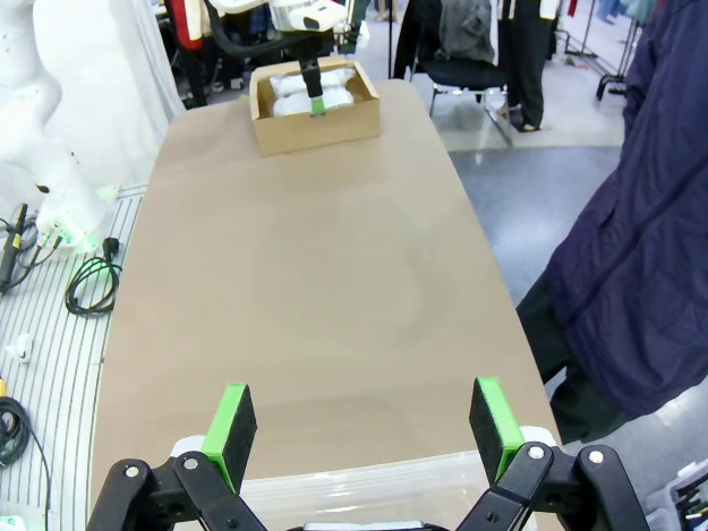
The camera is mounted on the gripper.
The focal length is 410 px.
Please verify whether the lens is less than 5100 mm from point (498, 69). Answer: yes
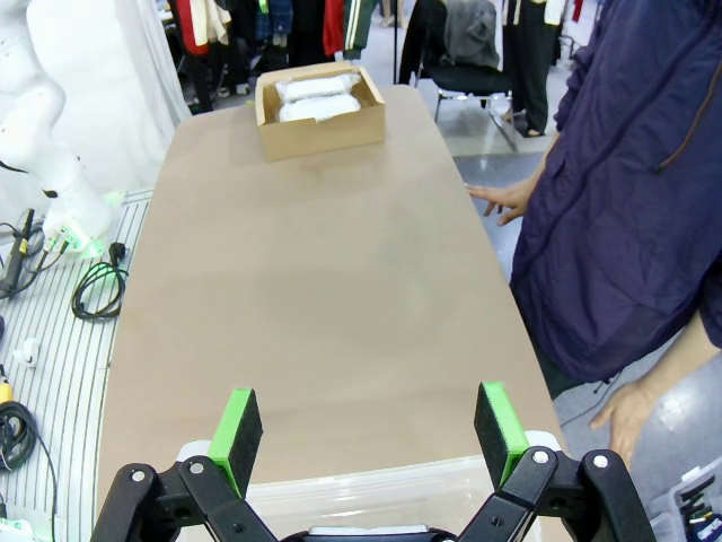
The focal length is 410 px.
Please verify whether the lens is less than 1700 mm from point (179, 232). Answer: yes
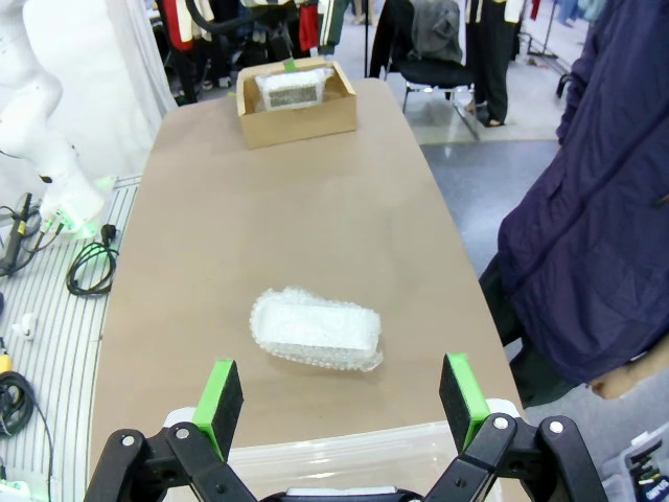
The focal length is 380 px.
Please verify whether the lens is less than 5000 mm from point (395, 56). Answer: yes
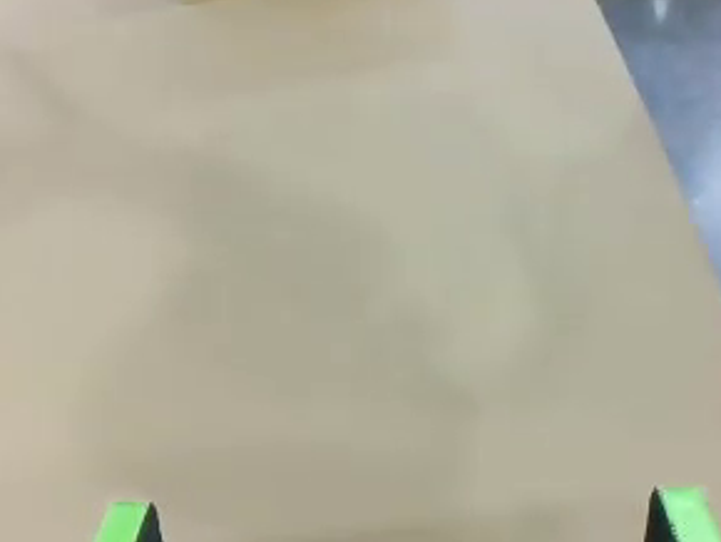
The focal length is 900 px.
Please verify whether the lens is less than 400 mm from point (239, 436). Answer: no
